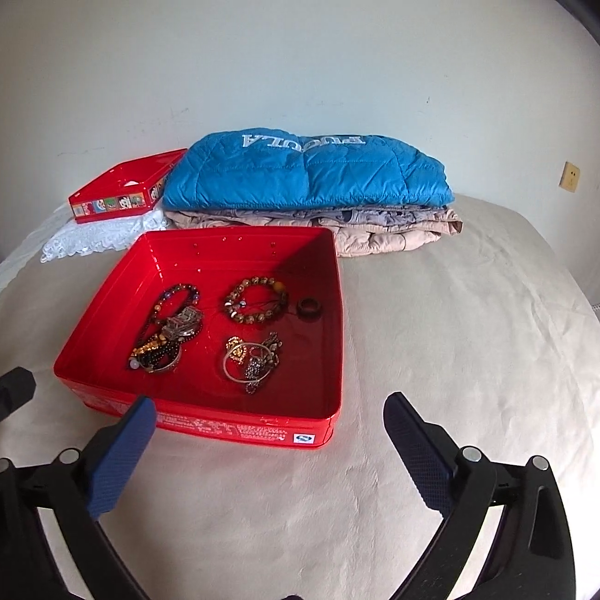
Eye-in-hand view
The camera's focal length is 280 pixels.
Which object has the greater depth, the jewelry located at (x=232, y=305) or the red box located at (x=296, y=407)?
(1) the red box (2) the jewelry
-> 2
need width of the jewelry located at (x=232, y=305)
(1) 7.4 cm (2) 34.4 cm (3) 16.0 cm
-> 1
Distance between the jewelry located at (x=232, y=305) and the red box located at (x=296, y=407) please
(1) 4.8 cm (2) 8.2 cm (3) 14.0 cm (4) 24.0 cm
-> 3
